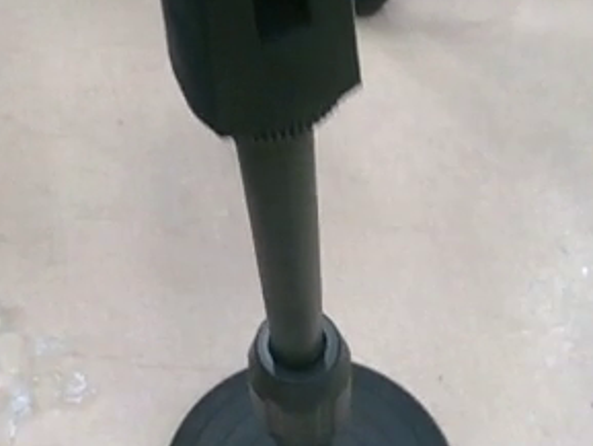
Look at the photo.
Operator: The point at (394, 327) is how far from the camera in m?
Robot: 0.359 m or so.
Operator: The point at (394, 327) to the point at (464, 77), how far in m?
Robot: 0.127 m or so.
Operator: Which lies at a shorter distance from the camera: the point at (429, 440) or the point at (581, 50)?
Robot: It looks like the point at (429, 440) is nearer.
